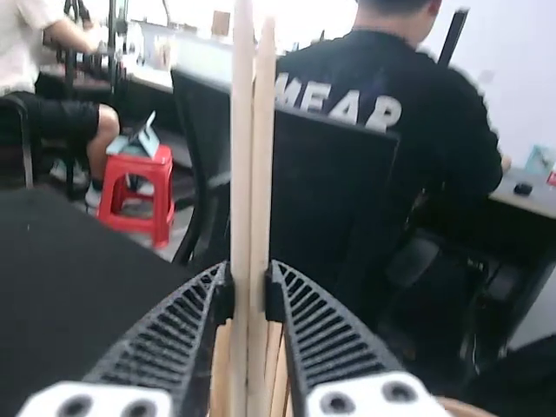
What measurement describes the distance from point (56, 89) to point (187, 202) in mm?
775

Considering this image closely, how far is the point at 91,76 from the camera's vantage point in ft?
6.358

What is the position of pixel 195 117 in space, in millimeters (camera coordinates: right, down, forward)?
(-142, -158, 727)

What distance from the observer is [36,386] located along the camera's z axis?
0.303 metres

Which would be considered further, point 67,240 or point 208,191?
point 208,191

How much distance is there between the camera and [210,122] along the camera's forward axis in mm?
732

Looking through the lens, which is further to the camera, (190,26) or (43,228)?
(190,26)

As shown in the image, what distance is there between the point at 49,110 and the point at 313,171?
4.579 feet

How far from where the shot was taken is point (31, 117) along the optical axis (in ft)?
5.195

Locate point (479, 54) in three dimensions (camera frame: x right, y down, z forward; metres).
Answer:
(0.909, -0.656, 1.740)

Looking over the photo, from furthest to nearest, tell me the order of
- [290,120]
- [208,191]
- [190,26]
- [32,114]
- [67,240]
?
[190,26]
[32,114]
[208,191]
[290,120]
[67,240]

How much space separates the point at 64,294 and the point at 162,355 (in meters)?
0.363

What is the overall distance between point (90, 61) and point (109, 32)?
0.548ft

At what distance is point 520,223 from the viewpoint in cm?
148.6

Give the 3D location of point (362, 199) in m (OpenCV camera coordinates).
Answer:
(0.149, -0.007, 0.655)

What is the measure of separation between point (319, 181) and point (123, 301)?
369 mm

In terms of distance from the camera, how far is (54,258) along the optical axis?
1.453 feet

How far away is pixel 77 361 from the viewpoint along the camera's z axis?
0.329 m

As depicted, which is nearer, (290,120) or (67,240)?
(67,240)

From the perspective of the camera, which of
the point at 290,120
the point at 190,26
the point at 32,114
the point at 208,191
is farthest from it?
the point at 190,26

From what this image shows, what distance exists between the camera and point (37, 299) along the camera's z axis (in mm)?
381

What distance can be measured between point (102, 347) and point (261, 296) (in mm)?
274

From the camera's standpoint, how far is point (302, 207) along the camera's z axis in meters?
0.691
